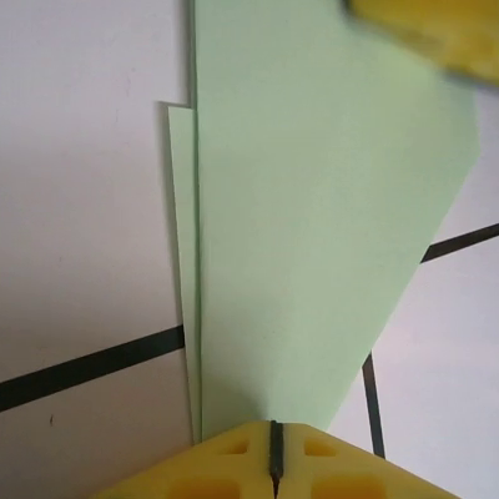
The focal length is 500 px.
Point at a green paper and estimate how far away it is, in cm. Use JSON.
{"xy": [180, 117], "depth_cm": 8.6}
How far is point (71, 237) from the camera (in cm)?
7.4
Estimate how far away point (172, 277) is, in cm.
8.5
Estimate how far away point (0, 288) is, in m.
0.07
